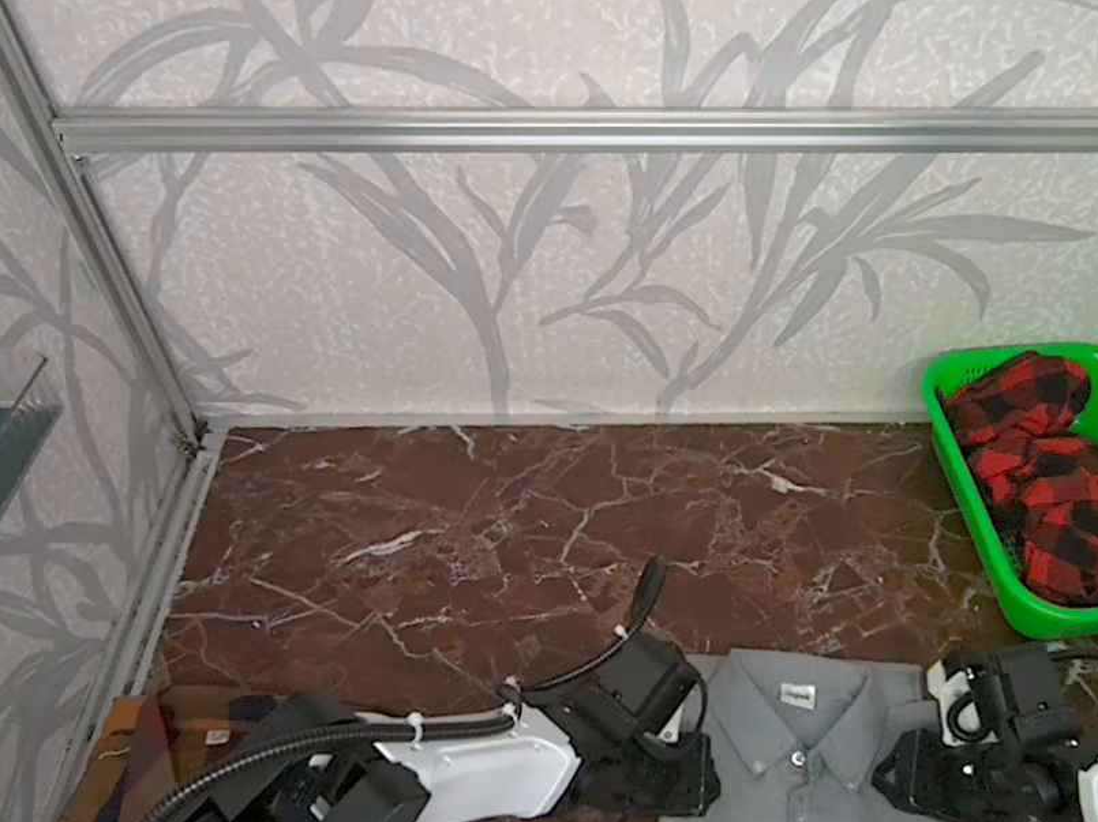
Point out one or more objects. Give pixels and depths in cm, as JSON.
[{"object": "aluminium cage frame", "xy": [82, 135], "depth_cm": 96.2}, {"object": "red black plaid shirt", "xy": [1079, 528], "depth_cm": 106.7}]
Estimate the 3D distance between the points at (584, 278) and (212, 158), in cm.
40.1
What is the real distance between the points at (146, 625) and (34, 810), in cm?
21.0
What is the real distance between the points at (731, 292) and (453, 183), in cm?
33.3
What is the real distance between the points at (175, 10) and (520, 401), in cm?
55.7
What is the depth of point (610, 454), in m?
1.226
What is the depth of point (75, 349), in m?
1.053
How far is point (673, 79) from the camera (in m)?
0.960
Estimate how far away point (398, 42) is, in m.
0.928
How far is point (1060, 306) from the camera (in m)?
1.176
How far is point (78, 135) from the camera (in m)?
0.962
